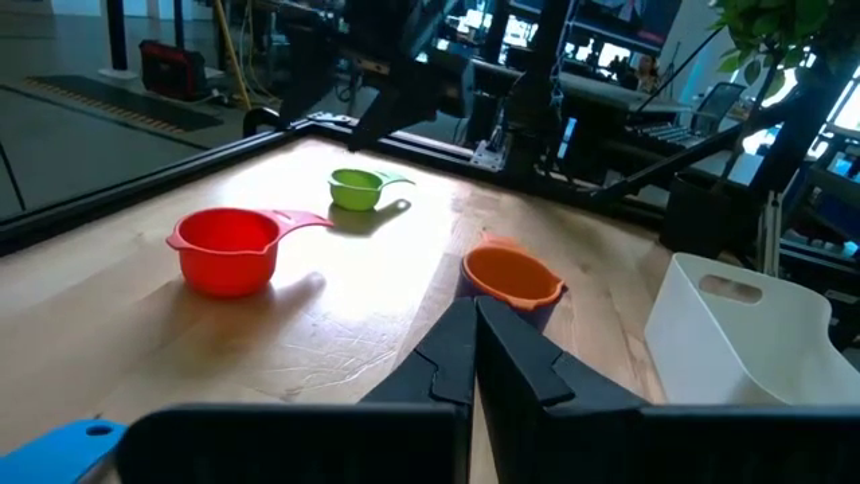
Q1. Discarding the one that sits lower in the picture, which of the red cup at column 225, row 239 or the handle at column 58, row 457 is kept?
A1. the red cup

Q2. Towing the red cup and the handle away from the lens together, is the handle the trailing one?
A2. yes

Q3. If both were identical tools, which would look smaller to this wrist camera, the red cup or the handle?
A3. the red cup

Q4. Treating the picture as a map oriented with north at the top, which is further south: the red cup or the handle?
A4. the handle

